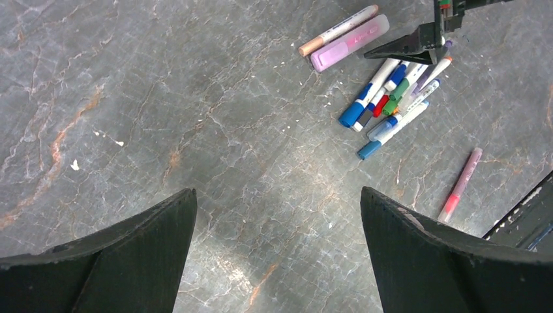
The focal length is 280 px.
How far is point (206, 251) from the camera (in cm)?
31.3
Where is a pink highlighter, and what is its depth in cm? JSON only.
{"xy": [348, 44], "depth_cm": 34.0}
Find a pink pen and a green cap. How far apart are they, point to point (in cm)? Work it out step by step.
Pink pen: pixel (454, 198), depth ≈ 38.4 cm
Green cap: pixel (402, 87), depth ≈ 35.3 cm
Offset in the image plane ≈ 16.7 cm
Depth offset = 38.4 − 35.3 = 3.1 cm
Distance = √(offset in the image plane² + depth offset²) = √(16.7² + 3.1²) = 17.0 cm
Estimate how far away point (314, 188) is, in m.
0.34
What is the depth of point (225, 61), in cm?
32.1
